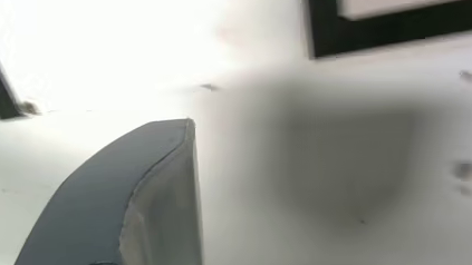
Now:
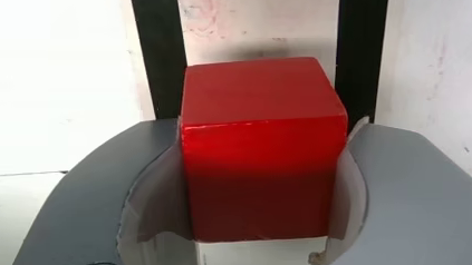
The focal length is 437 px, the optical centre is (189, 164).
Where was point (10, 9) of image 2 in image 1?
out of view
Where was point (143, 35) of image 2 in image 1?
out of view
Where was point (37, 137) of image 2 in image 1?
[188, 51]
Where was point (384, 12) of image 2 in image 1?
out of view
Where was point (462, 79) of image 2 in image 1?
out of view
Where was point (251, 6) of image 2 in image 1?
out of view
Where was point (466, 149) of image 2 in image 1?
out of view
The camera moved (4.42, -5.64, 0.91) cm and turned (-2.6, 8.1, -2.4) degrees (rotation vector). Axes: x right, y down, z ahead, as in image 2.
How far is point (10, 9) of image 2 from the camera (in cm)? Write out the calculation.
Same point in image 1: out of view, so can't triangulate
Depth ≈ 17.5 cm
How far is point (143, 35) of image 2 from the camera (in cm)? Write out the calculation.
Same point in image 1: out of view, so can't triangulate
Depth ≈ 17.8 cm
